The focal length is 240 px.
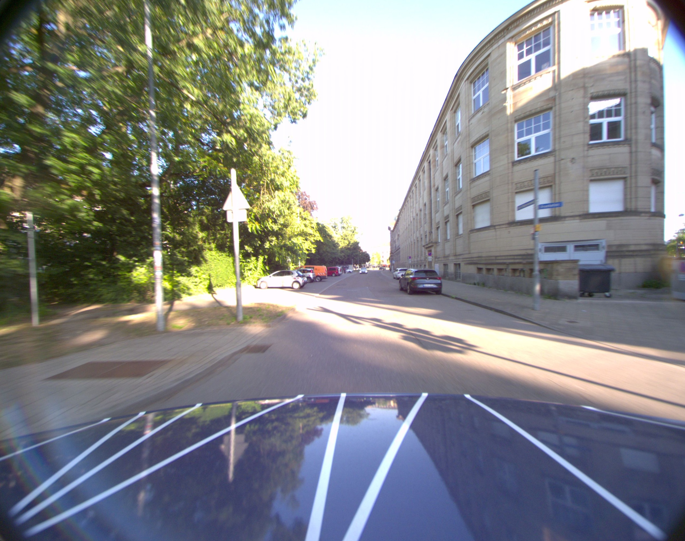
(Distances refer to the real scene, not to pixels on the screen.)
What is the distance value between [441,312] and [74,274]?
15.6 metres

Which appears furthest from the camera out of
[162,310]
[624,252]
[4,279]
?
[624,252]

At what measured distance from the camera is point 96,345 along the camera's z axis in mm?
5368

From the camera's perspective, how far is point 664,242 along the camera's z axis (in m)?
13.3

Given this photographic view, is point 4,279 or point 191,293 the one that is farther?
point 191,293

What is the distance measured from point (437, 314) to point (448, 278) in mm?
16226

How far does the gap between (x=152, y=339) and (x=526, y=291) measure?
13.7 m

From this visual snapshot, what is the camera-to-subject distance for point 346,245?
76.6m

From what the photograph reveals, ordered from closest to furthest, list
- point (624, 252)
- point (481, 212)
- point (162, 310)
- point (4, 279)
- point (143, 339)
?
point (143, 339)
point (4, 279)
point (162, 310)
point (624, 252)
point (481, 212)

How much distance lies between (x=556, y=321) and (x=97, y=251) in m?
18.8

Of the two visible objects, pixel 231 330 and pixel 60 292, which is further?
pixel 60 292

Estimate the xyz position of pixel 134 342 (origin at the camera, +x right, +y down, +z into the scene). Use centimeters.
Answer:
(-481, 159, 553)

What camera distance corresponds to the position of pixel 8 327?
21.3 ft

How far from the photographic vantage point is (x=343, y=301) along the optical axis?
12.2 meters

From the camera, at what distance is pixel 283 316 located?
829 centimetres

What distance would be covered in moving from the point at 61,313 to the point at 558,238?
22.9m

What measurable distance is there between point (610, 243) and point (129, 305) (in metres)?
23.2

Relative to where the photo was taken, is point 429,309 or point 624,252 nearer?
point 429,309

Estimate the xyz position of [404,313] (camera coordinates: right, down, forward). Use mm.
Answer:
(2279, 1496, 9002)

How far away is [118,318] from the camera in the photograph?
841 centimetres

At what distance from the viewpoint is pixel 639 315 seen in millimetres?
7156

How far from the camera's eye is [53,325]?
7.18 metres

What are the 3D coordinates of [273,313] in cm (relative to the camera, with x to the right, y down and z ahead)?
(-261, 150, 892)
